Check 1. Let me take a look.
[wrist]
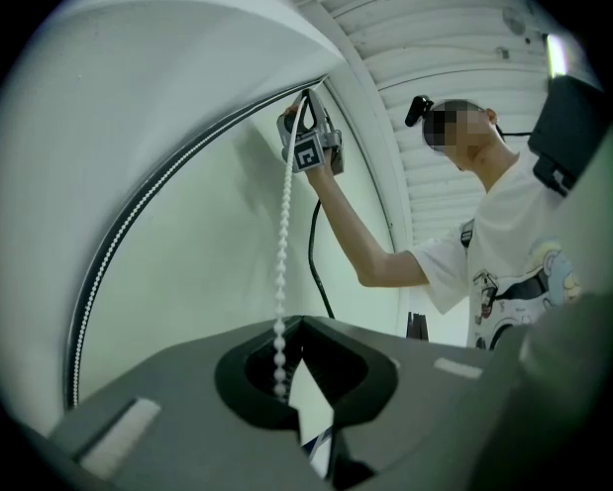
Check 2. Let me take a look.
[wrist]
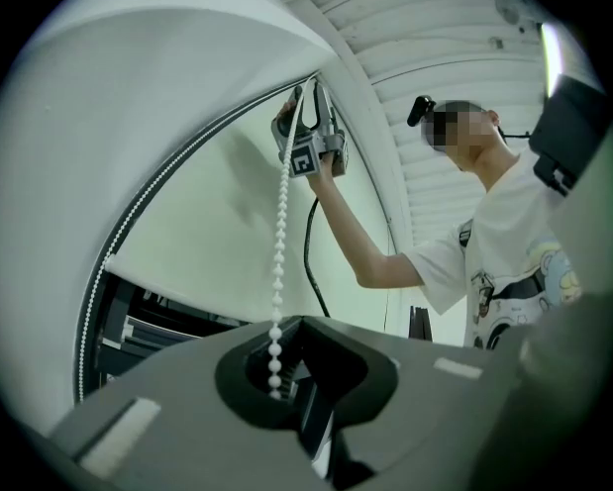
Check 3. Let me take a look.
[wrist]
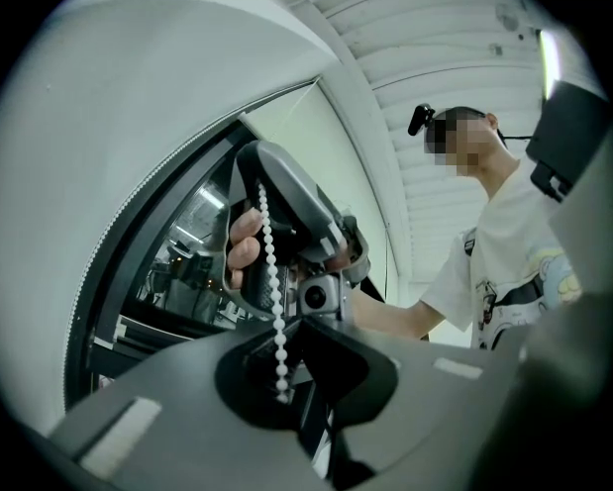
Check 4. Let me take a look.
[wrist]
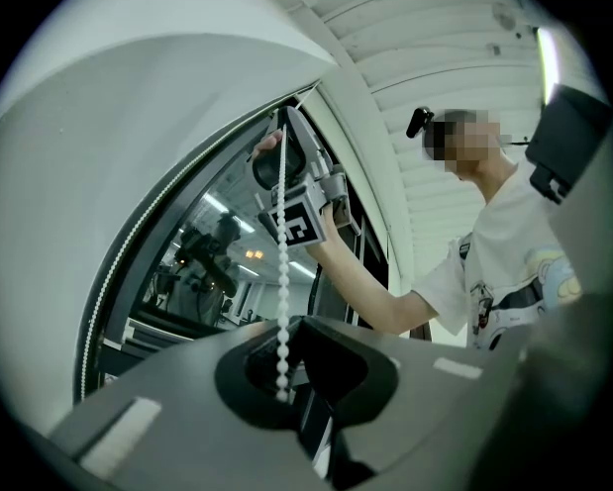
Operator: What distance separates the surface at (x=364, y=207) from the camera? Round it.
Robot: 91 cm
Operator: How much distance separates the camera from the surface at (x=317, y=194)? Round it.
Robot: 16 cm
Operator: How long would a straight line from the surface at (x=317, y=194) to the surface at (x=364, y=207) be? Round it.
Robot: 85 cm
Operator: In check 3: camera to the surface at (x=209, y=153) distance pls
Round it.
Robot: 20 cm
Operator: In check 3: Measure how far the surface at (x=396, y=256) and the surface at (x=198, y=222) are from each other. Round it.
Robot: 267 cm
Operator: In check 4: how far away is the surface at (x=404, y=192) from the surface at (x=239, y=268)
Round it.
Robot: 186 cm
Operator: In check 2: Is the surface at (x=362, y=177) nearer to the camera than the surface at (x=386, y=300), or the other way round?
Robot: The surface at (x=362, y=177)
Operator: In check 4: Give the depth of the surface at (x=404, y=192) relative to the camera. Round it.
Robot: 148 cm
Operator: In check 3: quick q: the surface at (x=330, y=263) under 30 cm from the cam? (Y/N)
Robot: Y
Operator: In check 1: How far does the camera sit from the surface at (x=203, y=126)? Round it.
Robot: 18 cm
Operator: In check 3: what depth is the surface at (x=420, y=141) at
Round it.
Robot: 104 cm
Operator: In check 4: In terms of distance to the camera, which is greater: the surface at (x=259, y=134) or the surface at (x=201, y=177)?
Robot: The surface at (x=259, y=134)
